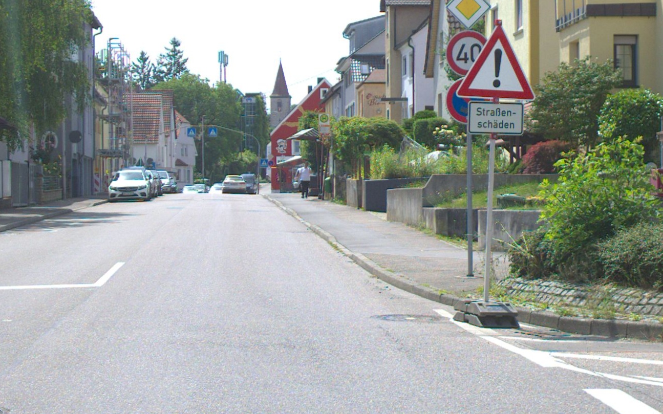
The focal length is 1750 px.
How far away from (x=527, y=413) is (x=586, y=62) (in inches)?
1489

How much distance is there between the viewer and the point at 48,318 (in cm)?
1741

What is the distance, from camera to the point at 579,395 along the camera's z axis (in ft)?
38.0

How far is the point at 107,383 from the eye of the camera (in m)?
11.9

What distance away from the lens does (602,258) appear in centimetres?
1805

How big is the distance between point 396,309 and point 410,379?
257 inches

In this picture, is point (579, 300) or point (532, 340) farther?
point (579, 300)

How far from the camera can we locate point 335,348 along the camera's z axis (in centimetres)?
1457

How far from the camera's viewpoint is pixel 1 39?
49.3 meters

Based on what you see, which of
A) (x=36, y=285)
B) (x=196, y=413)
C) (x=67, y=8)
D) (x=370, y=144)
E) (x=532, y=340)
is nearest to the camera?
(x=196, y=413)

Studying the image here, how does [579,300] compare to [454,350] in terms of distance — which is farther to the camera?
[579,300]

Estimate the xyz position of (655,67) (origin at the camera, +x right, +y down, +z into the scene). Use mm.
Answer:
(8359, -3588, 45283)

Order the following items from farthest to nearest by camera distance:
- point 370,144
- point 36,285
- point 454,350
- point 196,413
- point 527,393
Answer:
point 370,144
point 36,285
point 454,350
point 527,393
point 196,413

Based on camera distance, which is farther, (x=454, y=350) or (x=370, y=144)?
(x=370, y=144)

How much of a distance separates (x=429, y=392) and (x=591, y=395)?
1063 mm

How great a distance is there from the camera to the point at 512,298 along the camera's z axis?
18.4 m

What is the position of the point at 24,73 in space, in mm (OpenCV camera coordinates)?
(-8682, -3738, 49533)

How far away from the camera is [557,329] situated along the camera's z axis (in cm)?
1709

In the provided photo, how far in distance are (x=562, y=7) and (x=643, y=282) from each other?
4081 cm

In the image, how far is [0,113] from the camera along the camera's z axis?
51.2 m

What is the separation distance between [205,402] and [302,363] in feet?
7.57

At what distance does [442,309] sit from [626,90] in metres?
27.5

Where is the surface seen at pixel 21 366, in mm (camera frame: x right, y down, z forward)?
(-2293, 1173, 12974)
